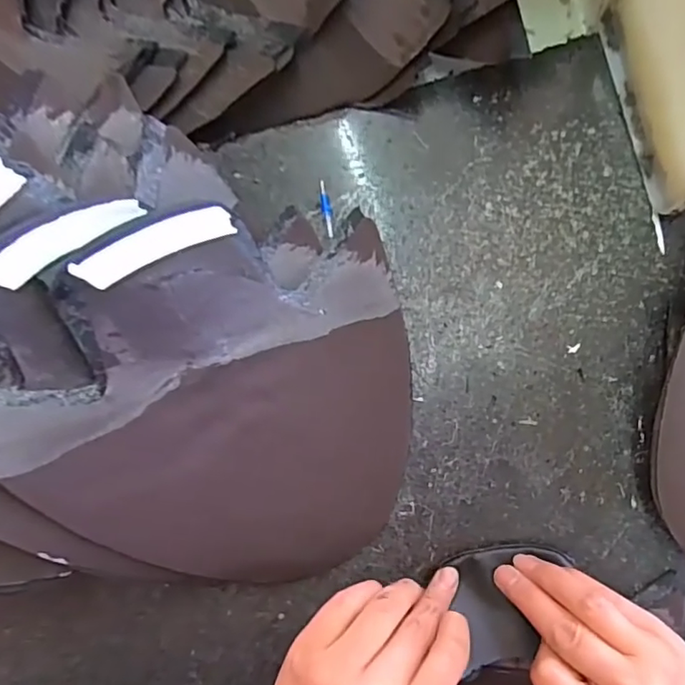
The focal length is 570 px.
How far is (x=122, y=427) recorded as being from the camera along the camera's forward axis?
27.4 centimetres

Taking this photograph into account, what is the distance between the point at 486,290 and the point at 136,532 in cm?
20.8

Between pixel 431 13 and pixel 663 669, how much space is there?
12.67 inches

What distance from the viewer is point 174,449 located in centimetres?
28.2

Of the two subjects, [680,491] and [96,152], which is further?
[96,152]

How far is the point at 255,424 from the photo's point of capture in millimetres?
295

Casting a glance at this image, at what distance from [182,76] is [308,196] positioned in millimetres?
75

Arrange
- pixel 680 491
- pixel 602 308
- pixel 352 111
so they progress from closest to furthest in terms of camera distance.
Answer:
pixel 680 491, pixel 602 308, pixel 352 111

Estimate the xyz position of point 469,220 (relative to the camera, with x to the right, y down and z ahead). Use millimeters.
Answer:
(70, -61, 310)

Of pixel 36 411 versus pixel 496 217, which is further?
pixel 496 217

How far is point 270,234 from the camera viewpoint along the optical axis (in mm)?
313

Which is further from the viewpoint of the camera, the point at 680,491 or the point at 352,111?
the point at 352,111

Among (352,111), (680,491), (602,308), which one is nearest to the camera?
(680,491)

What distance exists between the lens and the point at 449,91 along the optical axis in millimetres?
320

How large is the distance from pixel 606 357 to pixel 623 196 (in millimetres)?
85

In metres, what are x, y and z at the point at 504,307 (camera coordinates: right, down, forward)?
(0.088, -0.017, 0.301)

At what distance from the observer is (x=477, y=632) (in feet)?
0.863

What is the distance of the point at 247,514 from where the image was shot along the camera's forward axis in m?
0.294

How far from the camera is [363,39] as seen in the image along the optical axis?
1.041 ft

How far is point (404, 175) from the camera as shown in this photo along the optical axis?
1.043ft

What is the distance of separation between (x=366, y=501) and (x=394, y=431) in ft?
0.135

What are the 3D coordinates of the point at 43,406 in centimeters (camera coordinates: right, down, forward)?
(-11.9, 3.1, 26.7)

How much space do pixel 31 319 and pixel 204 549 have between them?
0.122 metres
